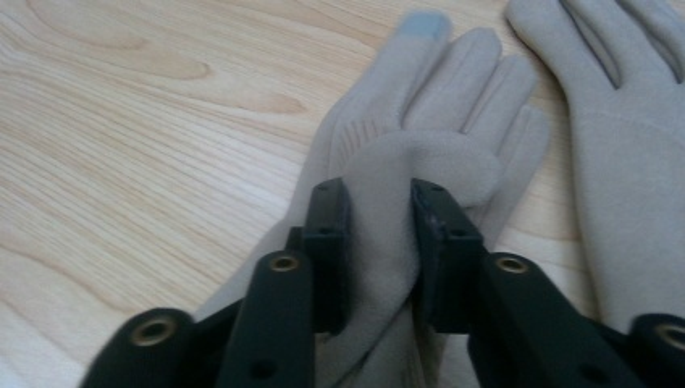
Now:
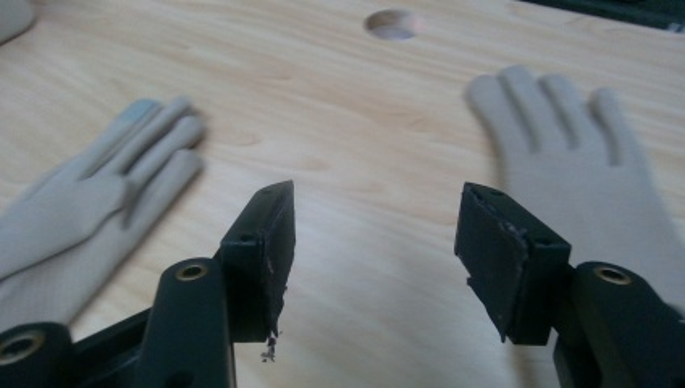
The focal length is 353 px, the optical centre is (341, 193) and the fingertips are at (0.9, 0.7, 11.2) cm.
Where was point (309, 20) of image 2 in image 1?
out of view
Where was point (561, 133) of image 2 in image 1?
[662, 58]
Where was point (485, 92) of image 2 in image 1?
[532, 8]
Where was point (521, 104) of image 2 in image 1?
[591, 21]
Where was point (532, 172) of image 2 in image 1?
[617, 114]
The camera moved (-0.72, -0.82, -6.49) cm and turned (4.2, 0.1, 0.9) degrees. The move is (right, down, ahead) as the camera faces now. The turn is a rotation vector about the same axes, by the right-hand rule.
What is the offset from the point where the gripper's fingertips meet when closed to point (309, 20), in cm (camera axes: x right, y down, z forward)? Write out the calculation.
Match in image 1: out of view, so can't triangulate
Depth ~ 31.0 cm
Right of the camera ~ -2.9 cm
Down from the camera ~ -15.4 cm
From the fingertips = (right, down, depth) - fingertips = (-2.9, -15.4, 31.0) - (0.9, 0.7, 11.2) = (-3.8, -16.1, 19.8) cm
If I closed now, would that point be between the fingertips? no
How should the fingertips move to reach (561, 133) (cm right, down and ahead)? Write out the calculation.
Match in image 1: (662, 58)
Lens distortion: small
Corrected for the turn = (662, 58) rotated by (-4.2, -0.1, -0.9) degrees = (651, 82)
Parallax in x = 651 - 561 = 90 px
Pixels from centre = 651 - 341 = 310 px
Depth = (focal length * move right - pixels from centre * move ahead) / parallax = (353 * (-0.72) - 310 * (-6.49)) / 90 = (-254.16 - (-2011.9)) / 90 = 1757.74 / 90 = 19.5 cm
Right of the camera = (x - centre x) * depth / focal length = (561 - 341) * 19.5 / 353 = 12.2 cm
Down from the camera = (y - centre y) * depth / focal length = (133 - 193) * 19.5 / 353 = -3.3 cm
From the fingertips = (right, down, depth) - fingertips = (12.2, -3.3, 19.5) - (0.9, 0.7, 11.2) = (11.3, -4.0, 8.3) cm
If I closed now, would that point be between the fingertips? no
